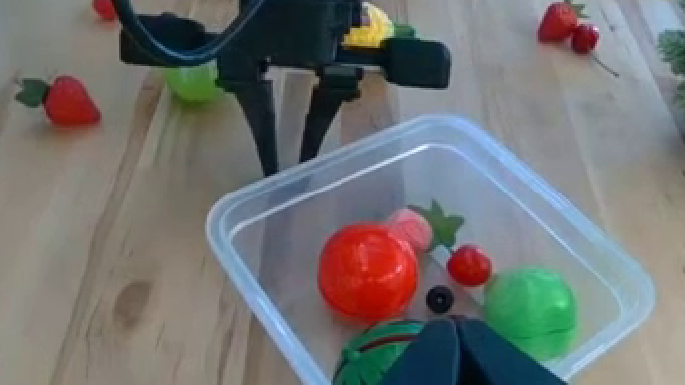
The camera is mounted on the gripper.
- How far back from the lens is the point at x=588, y=86?
- Around 537 mm.
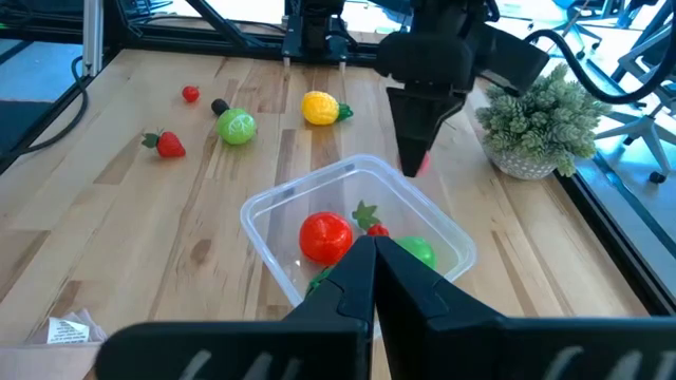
- How far back from the lens is the point at x=153, y=216?
- Around 380 mm.
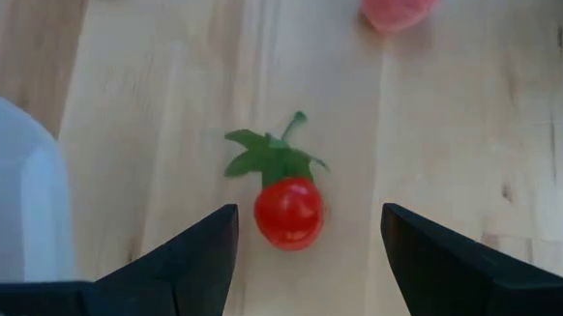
- How far back from the lens is the point at x=107, y=174?
- Around 131 mm.
